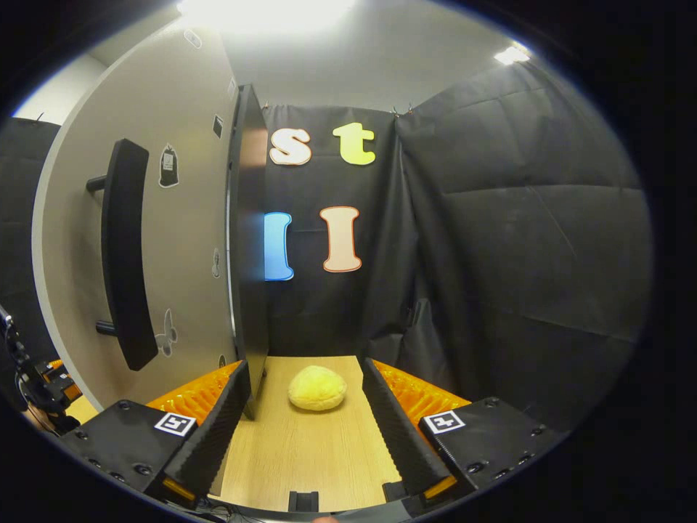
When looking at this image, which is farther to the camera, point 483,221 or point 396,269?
point 396,269

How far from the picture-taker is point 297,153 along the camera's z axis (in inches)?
34.37

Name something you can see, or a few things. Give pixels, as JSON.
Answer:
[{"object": "door handle", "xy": [124, 253]}]

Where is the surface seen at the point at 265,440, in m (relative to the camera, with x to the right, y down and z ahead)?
(-0.154, 0.446, 0.334)

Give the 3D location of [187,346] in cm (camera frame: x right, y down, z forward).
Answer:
(-17.9, 11.3, 20.1)

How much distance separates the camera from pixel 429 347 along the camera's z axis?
2.731 feet

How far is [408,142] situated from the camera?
896 mm

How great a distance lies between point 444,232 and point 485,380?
585 millimetres

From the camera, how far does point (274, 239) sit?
82.8cm

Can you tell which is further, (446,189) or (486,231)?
(446,189)

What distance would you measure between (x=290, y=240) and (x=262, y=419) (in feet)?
2.349

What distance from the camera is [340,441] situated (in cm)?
36.1

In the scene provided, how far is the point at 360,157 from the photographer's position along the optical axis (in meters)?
0.943

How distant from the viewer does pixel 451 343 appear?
735 millimetres

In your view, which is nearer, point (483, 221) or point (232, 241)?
point (232, 241)

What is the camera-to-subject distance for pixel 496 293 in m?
0.566

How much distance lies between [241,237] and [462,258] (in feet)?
2.148

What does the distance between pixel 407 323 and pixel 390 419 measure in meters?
0.914
